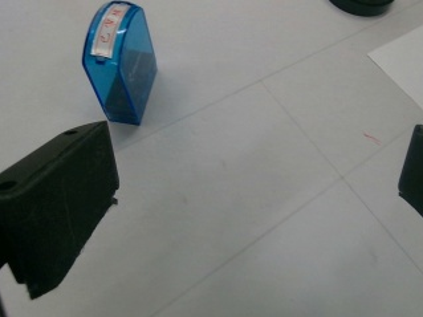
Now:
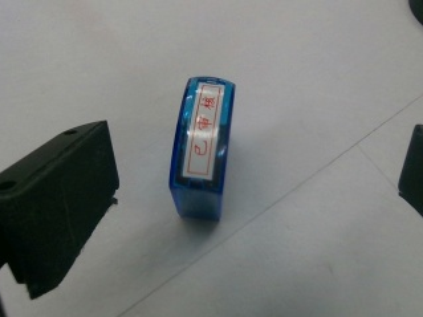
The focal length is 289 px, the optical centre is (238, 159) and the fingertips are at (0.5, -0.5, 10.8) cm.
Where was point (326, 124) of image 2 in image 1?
[238, 65]
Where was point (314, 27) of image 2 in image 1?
out of view
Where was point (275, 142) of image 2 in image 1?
[193, 76]
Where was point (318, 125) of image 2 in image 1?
[231, 66]
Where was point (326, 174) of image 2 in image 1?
[231, 99]
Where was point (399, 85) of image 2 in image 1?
[303, 42]
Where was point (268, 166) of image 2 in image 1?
[185, 91]
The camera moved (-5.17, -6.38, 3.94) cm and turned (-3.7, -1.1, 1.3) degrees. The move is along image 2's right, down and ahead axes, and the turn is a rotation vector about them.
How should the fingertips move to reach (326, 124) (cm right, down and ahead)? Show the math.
Match in image 1: (238, 65)
Lens distortion: small
Without the rotation = (238, 65) rotated by (3.7, 1.1, -1.3) degrees = (241, 44)
Parallax in x = 241 − 326 = -85 px
Pixels from centre = 241 − 238 = 3 px
Depth = (focal length × move right − pixels from centre × move ahead) ÷ parallax = (289 × (-5.17) − 3 × 3.94) ÷ (-85) = (-1494.13 − 11.82) ÷ (-85) = -1505.95 ÷ (-85) = 17.7 cm
Right of the camera = (x − centre x) × depth ÷ focal length = (326 − 238) × 17.7 ÷ 289 = 5.4 cm
Down from the camera = (y − centre y) × depth ÷ focal length = (124 − 159) × 17.7 ÷ 289 = -2.1 cm
From the fingertips = (right, down, depth) − fingertips = (5.4, -2.1, 17.7) − (0.5, -0.5, 10.8) = (4.9, -1.6, 6.9) cm
Is that point where the fingertips would close? no
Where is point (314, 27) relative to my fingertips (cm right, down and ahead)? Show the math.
Match in image 1: out of view, so can't triangulate
Estimated depth ≈ 20.3 cm
Right of the camera = (x − centre x) × depth ÷ focal length = (314 − 238) × 20.3 ÷ 289 = 5.3 cm
Down from the camera = (y − centre y) × depth ÷ focal length = (27 − 159) × 20.3 ÷ 289 = -9.3 cm
From the fingertips = (right, down, depth) − fingertips = (5.3, -9.3, 20.3) − (0.5, -0.5, 10.8) = (4.8, -8.8, 9.5) cm
Is that point where the fingertips would close? no
